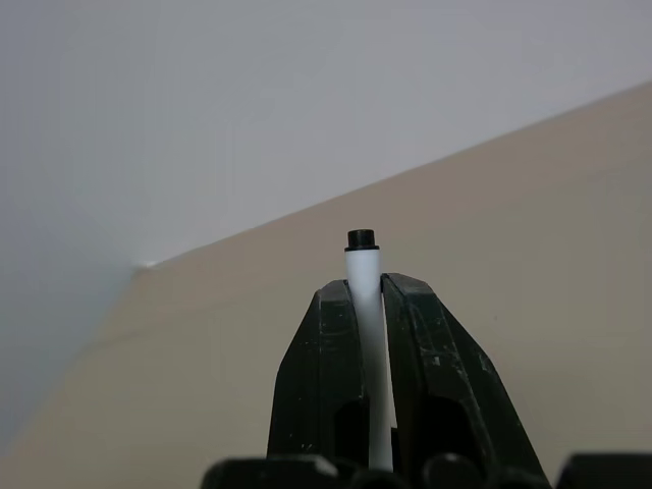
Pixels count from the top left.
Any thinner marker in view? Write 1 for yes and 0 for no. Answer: 1
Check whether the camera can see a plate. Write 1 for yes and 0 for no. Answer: 0
